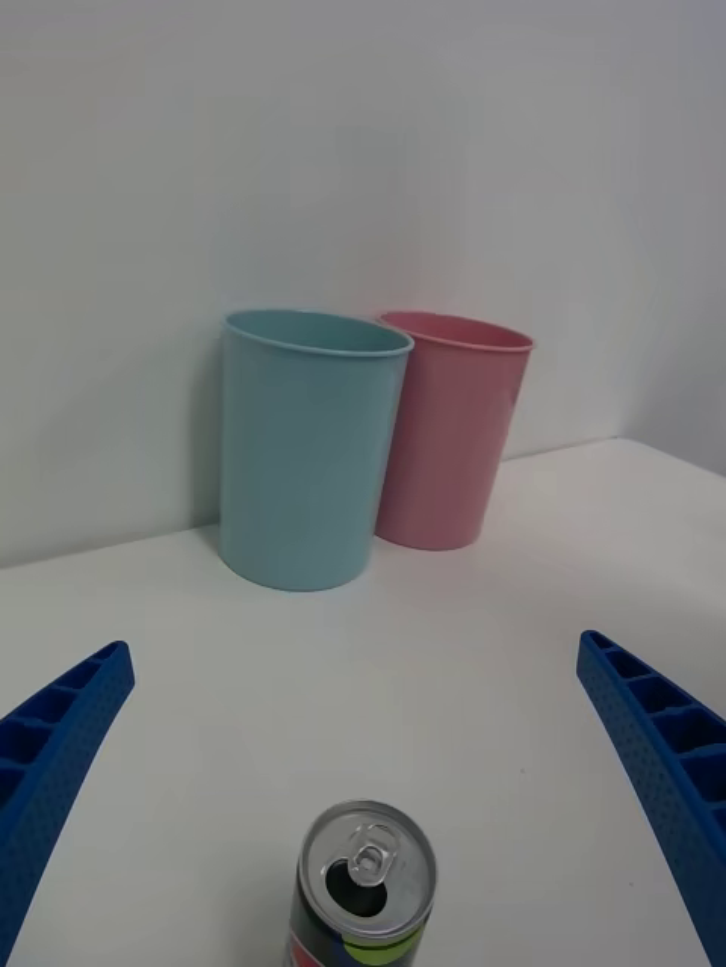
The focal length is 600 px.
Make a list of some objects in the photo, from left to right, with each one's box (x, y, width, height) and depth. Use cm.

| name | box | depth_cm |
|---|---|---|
| light blue trash bin | [219, 310, 194, 281] | 46.4 |
| soda can | [284, 801, 153, 166] | 21.8 |
| pink trash bin | [377, 311, 157, 239] | 55.5 |

